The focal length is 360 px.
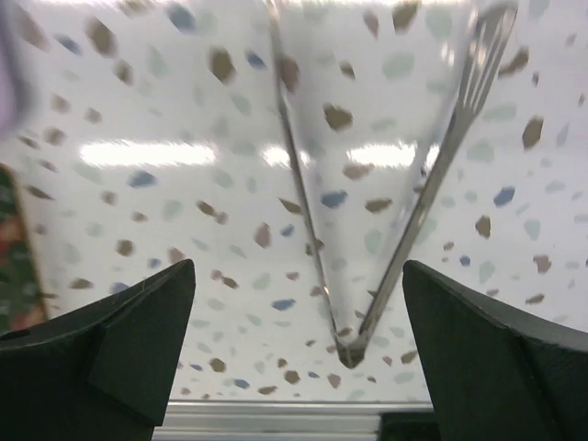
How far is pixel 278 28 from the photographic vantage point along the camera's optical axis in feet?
0.68

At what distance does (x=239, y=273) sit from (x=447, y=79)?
200 mm

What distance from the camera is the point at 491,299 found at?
0.329 ft

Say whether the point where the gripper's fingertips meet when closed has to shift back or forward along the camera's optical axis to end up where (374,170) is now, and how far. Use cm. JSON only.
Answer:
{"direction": "forward", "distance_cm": 9.8}

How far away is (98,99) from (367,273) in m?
0.22

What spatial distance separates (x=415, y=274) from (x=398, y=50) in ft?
0.48

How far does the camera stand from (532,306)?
30.1 cm

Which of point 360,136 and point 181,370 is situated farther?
point 181,370

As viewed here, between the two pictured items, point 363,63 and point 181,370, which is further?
point 181,370

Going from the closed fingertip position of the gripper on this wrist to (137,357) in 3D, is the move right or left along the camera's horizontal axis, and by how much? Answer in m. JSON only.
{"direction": "left", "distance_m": 0.043}

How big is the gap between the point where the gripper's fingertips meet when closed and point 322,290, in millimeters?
151

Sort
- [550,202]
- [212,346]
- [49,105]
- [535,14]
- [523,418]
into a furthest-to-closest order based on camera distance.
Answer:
[212,346], [550,202], [49,105], [535,14], [523,418]

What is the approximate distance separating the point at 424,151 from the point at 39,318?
0.33m

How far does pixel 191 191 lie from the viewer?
0.26m

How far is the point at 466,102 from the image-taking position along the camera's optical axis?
0.23 m

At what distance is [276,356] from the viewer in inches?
12.99

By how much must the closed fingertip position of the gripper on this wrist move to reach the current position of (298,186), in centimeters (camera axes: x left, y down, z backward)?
(0.1, -4.6, -10.4)

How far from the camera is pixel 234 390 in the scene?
1.159 feet

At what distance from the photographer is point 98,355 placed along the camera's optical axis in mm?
79

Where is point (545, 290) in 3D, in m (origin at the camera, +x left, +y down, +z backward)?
(-0.200, 0.053, -0.294)

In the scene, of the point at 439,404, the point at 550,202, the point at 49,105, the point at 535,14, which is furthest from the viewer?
the point at 550,202

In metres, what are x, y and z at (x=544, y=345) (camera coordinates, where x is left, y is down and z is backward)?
(-0.044, 0.022, -0.064)

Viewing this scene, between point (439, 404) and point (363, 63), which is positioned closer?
point (439, 404)

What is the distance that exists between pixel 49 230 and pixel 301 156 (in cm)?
20.0

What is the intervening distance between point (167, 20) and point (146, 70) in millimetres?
32

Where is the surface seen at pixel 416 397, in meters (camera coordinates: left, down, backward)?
(-0.114, 0.170, -0.355)

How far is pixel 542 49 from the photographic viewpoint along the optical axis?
211mm
